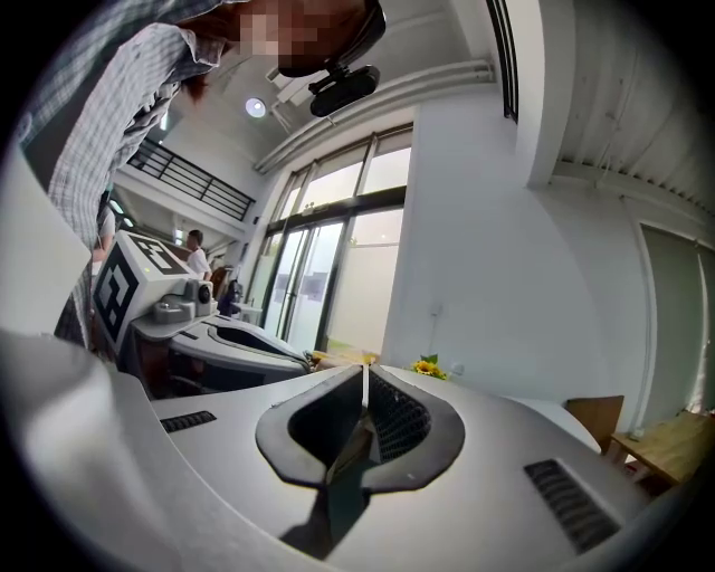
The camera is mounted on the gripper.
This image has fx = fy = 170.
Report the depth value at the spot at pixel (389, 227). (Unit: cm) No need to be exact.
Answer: 200 cm
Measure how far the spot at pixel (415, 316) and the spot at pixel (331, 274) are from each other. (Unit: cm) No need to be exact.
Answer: 133 cm
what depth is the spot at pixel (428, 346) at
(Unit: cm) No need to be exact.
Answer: 115 cm
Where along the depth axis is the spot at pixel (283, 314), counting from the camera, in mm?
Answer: 2574 mm
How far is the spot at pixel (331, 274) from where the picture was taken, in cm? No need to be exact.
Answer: 223 cm
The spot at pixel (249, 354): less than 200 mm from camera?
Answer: yes
